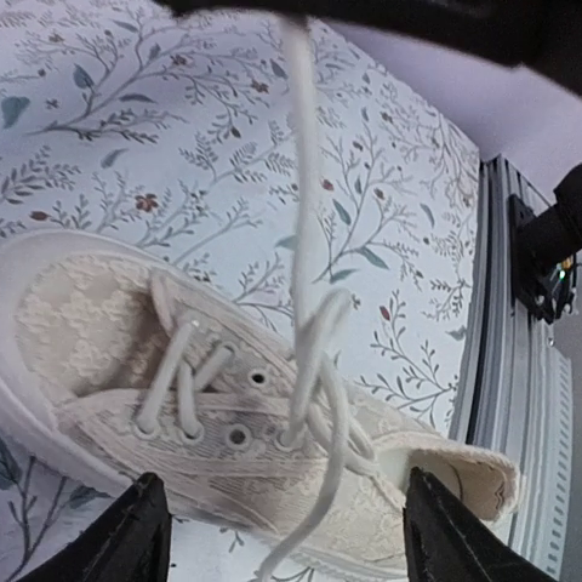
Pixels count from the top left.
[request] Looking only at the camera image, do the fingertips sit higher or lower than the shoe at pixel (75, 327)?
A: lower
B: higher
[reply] A
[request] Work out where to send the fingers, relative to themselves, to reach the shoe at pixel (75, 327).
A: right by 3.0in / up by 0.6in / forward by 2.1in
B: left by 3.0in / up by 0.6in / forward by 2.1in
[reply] B
